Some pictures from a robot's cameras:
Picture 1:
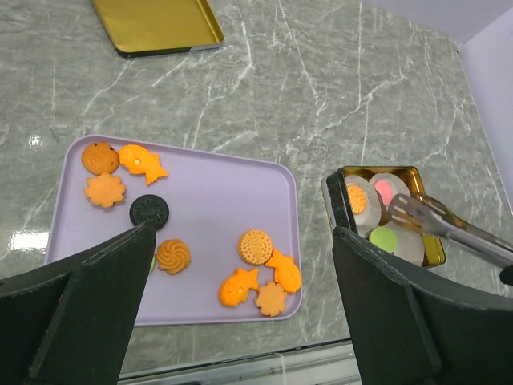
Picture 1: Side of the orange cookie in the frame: right.
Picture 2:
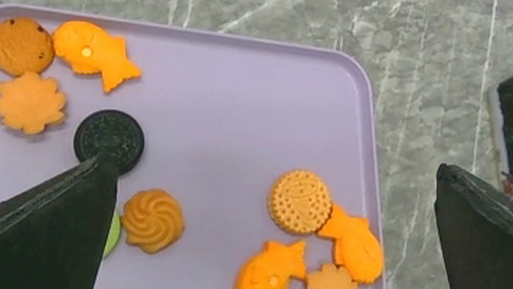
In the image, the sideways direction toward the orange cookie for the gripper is left.
